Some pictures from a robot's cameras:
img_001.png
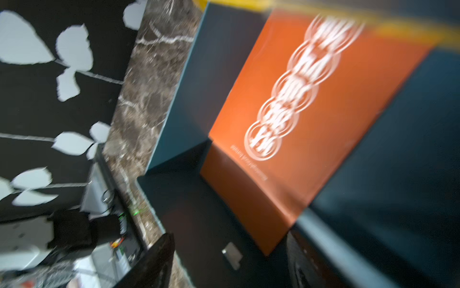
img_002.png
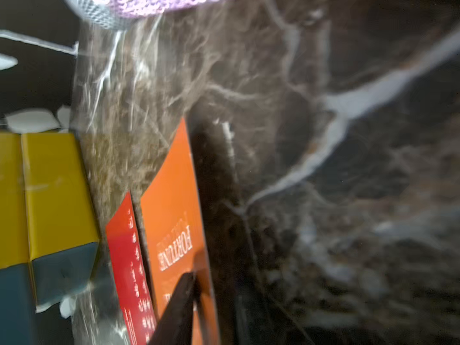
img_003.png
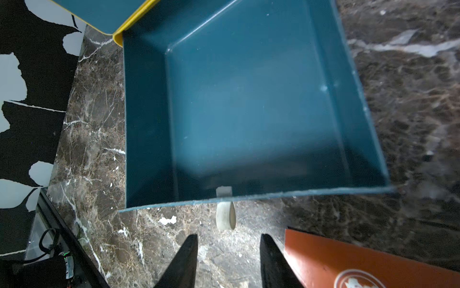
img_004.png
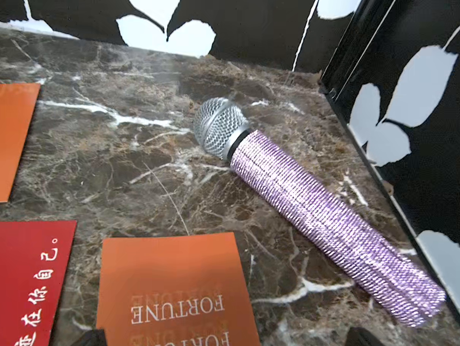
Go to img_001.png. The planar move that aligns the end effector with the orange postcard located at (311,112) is eight centimetres right and five centimetres up.
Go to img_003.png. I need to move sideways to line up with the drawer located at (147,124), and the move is nine centimetres left.
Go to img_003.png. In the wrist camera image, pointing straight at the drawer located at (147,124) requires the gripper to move up.
